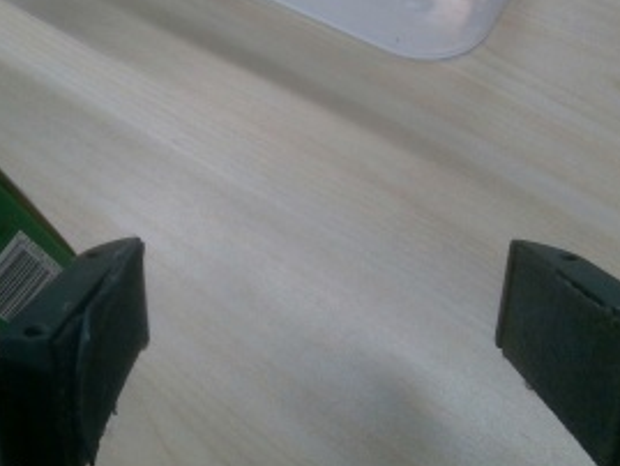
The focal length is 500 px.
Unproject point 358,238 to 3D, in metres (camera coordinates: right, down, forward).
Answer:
(0.014, 0.002, 0.149)

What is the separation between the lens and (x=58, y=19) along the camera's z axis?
7.41 inches

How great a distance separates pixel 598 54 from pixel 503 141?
62 millimetres

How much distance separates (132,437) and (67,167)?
88 millimetres

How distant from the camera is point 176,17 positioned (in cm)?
19.1

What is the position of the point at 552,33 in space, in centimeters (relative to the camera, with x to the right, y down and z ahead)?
(9.3, -7.7, 19.9)

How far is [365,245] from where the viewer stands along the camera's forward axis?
0.15 meters

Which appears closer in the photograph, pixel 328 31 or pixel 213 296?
pixel 213 296

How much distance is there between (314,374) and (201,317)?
3.4 cm

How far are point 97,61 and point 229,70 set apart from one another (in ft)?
0.16

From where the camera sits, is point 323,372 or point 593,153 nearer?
point 323,372

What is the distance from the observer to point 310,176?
0.16 m

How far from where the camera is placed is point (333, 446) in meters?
0.12

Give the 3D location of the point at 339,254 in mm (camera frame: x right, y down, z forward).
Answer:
(8, 6, 147)

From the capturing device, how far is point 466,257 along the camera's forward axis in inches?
5.82

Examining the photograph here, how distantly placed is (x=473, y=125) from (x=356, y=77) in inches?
1.72

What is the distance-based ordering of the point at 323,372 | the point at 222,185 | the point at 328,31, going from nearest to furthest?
1. the point at 323,372
2. the point at 222,185
3. the point at 328,31

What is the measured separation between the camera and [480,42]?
0.19 meters

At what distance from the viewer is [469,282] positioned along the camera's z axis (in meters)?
0.14

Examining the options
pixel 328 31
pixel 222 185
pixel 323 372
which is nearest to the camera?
pixel 323 372

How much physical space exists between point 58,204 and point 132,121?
0.04 meters

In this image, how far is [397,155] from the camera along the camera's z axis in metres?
0.16
